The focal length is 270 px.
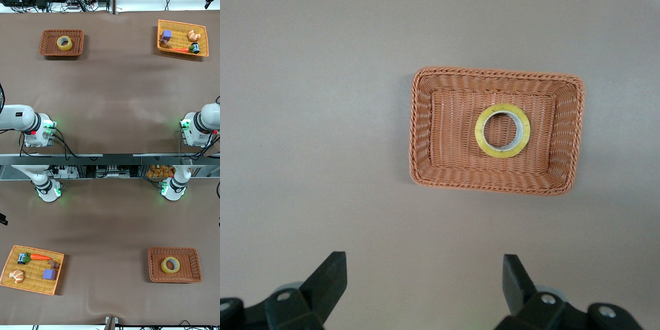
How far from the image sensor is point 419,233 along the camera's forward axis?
0.651m

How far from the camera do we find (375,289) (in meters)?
0.680

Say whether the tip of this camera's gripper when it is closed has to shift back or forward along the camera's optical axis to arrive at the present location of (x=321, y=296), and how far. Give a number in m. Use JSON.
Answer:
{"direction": "back", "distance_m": 0.044}

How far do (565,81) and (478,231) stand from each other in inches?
14.92

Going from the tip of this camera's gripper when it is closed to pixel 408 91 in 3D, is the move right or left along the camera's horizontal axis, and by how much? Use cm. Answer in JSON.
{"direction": "left", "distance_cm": 6.7}

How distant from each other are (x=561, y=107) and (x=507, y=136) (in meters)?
0.127

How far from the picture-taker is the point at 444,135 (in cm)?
60.9

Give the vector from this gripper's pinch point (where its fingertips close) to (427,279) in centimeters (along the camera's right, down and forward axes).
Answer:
(-2.7, 21.8, 50.4)

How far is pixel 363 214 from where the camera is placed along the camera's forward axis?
25.66 inches

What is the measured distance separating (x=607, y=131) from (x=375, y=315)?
0.725m

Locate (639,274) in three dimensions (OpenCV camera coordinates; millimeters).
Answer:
(475, 256, 635)

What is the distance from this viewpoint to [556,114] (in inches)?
23.05

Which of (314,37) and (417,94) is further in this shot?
(314,37)

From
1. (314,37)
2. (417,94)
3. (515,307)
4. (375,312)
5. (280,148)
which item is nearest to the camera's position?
(515,307)

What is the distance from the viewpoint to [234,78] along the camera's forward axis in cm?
61.9

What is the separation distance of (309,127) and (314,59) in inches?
6.12

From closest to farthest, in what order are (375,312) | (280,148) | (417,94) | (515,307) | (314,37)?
(515,307) → (417,94) → (314,37) → (280,148) → (375,312)

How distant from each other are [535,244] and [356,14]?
670 millimetres

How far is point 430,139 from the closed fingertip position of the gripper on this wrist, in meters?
0.464

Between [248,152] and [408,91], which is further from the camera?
[248,152]

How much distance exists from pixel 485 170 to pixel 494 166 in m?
0.023

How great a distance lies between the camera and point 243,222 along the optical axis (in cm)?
67.3

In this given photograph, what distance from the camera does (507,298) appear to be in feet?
0.460

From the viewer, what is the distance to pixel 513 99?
0.588 meters

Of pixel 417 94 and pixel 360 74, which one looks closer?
pixel 417 94

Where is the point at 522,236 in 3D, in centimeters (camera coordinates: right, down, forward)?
(19.2, 16.4, 63.8)

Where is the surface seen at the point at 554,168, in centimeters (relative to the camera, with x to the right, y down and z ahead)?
(25.1, 0.0, 59.4)
